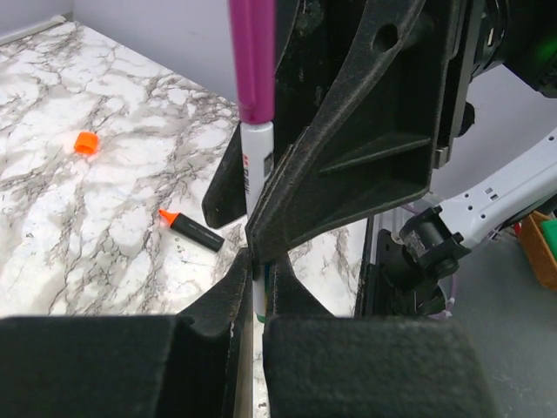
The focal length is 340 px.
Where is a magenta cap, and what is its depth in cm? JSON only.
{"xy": [252, 16], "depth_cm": 8.1}
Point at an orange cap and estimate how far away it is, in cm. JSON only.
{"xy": [85, 144], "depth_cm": 49.0}
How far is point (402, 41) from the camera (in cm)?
10.2
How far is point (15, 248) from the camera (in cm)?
37.7
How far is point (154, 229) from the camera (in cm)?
46.1
